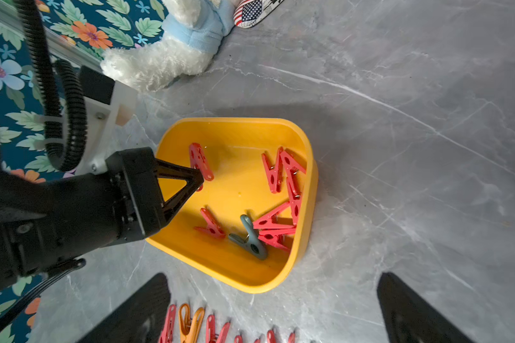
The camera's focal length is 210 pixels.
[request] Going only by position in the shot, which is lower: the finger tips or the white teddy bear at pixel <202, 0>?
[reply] the finger tips
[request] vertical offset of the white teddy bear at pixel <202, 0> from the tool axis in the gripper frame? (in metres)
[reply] up by 0.147
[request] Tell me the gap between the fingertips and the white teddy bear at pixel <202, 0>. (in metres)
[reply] 0.371
